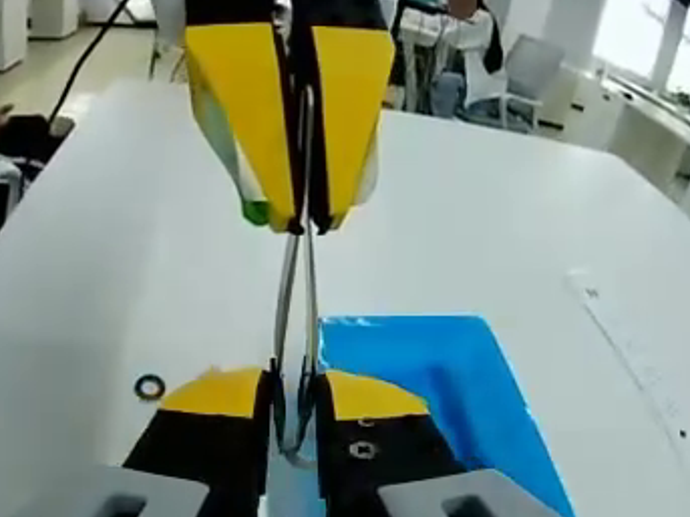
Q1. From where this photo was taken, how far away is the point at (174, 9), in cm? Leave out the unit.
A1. 9.0

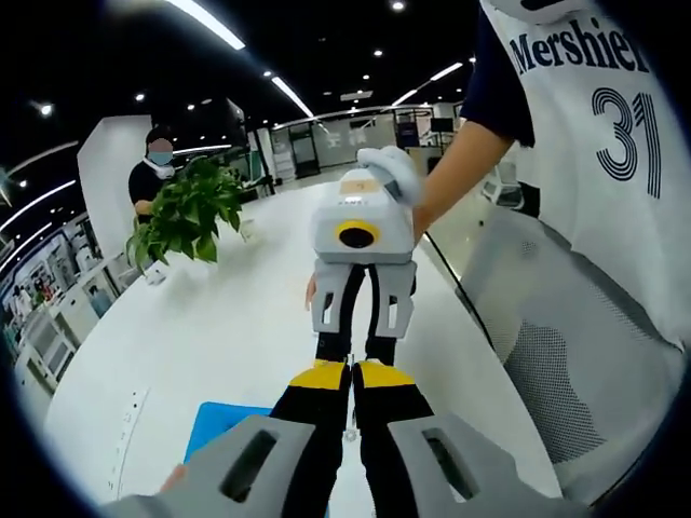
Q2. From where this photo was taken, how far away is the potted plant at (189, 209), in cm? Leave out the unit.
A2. 43.5

